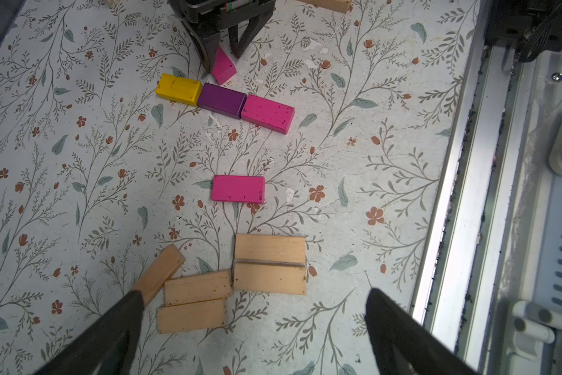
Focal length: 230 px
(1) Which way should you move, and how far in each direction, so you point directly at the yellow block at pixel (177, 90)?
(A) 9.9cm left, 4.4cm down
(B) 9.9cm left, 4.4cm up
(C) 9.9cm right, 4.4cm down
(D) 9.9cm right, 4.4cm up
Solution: B
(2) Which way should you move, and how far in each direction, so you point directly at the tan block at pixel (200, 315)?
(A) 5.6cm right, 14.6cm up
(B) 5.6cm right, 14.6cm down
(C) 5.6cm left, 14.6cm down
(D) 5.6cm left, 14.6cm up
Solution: C
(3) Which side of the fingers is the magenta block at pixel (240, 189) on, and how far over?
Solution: 1.4cm left
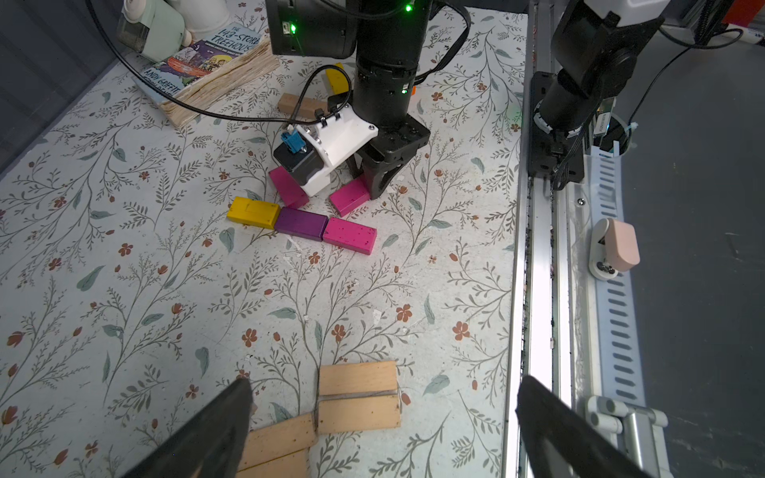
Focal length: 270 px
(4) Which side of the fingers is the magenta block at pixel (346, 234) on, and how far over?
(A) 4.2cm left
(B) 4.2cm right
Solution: A
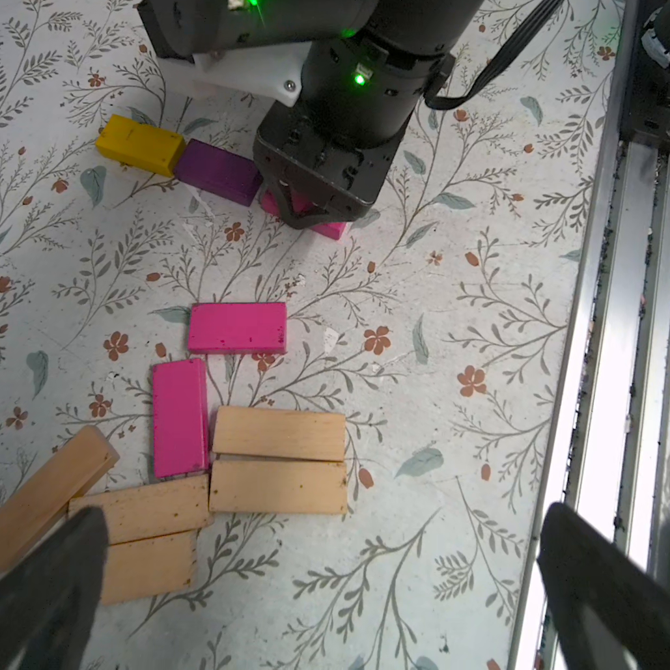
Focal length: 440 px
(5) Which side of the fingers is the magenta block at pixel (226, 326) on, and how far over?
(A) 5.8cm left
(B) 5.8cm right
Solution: A
